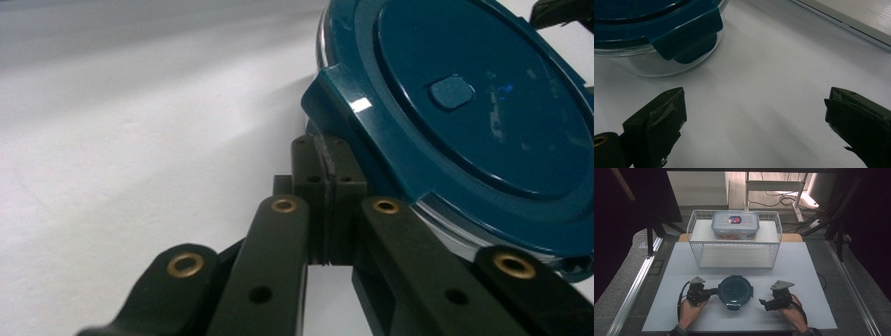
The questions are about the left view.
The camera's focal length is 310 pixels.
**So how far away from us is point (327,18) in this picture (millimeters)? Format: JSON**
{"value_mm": 109}

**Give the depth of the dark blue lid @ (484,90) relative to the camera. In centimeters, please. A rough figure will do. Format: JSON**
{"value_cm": 12}

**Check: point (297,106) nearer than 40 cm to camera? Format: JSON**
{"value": true}

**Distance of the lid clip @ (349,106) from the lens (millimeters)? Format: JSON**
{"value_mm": 92}

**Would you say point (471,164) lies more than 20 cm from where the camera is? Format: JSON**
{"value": false}

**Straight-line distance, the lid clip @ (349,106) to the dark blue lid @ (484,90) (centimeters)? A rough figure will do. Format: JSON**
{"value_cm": 6}

